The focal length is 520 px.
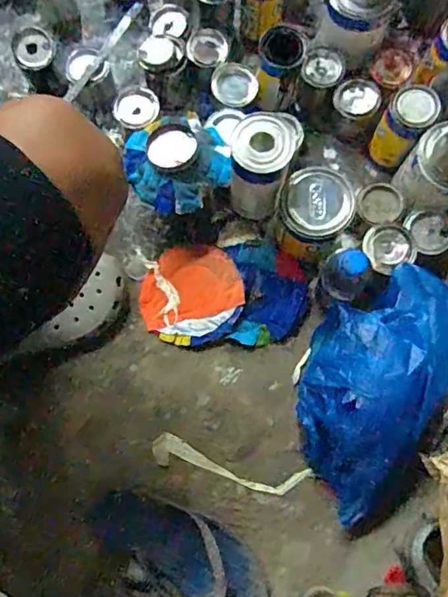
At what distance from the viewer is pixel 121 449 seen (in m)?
0.792

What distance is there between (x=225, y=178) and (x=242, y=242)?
10.7 cm

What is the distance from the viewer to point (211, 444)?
802mm

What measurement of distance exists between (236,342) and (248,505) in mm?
250

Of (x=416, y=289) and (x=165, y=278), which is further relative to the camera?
(x=165, y=278)

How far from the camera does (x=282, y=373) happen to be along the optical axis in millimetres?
821

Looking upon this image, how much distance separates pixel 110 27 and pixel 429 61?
557 mm

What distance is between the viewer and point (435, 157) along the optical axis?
73.7 centimetres

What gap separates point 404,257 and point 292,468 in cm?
35.4

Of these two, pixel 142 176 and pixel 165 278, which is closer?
pixel 142 176

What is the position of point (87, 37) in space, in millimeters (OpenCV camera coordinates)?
(-248, -472, 940)

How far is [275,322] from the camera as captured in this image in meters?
0.833

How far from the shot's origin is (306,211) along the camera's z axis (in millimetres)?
730

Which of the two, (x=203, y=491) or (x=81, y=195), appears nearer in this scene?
(x=81, y=195)

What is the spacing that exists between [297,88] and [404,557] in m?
0.712

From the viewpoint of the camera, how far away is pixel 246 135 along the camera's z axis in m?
0.687

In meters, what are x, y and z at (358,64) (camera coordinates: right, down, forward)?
(0.220, -0.384, 0.870)

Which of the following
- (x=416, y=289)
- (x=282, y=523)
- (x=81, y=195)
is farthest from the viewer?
(x=282, y=523)

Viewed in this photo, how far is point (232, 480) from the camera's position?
0.786 m

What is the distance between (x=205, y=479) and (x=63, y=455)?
0.220 metres

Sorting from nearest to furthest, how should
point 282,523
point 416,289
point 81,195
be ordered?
point 81,195 < point 416,289 < point 282,523

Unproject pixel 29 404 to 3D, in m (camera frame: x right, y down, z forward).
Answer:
(-0.299, 0.163, 0.782)

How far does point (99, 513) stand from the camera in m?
0.751
